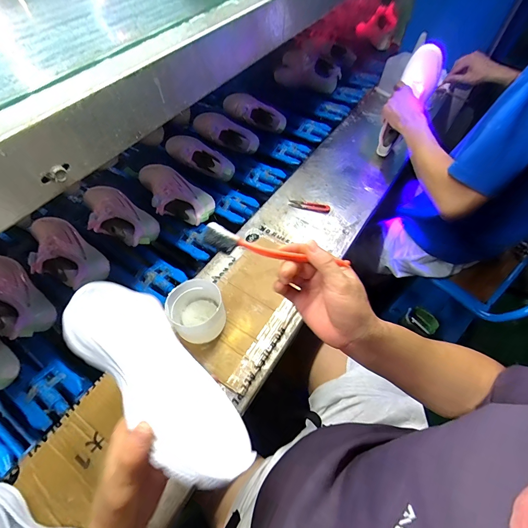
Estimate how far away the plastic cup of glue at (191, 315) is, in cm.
52.8
